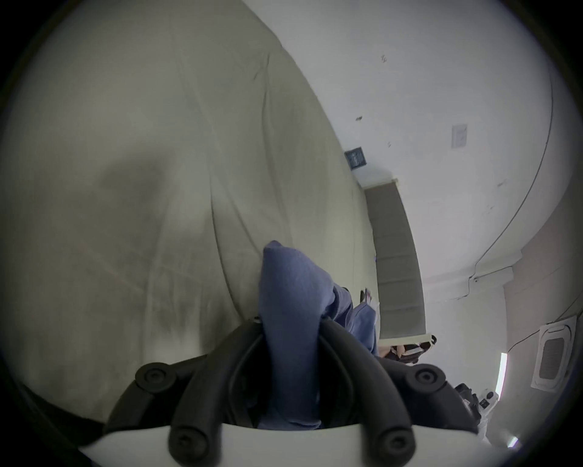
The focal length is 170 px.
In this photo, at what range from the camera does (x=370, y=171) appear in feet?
4.18

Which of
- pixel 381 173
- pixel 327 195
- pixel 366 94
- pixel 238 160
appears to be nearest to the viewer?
pixel 238 160

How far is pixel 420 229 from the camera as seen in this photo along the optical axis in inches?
74.08

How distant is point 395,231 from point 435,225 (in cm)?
139.0

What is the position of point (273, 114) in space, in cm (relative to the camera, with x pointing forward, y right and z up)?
(23.2, -2.8, 18.9)

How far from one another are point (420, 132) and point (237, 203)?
54.78 inches

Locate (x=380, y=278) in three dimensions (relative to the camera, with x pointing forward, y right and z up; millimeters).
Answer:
(929, 535, -273)

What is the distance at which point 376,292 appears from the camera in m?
0.88

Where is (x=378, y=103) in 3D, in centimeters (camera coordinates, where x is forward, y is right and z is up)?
(78.2, 53.9, 80.4)

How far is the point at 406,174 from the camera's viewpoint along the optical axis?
1226 millimetres

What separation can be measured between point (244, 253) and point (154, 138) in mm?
118

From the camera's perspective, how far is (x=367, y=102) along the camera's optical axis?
0.79 meters

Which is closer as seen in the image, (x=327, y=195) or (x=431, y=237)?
(x=327, y=195)

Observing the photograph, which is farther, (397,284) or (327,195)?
(397,284)

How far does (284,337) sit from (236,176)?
0.447 ft

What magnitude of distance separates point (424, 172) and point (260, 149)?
1.60 metres

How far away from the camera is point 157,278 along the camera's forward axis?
0.259 ft

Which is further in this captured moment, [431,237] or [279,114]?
[431,237]

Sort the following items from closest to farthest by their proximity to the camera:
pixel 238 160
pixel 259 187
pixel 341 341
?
1. pixel 341 341
2. pixel 238 160
3. pixel 259 187

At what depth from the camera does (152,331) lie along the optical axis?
0.07m

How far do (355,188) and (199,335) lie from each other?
1.02m

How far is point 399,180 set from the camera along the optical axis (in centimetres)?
129.0

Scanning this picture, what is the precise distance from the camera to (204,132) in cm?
11.8
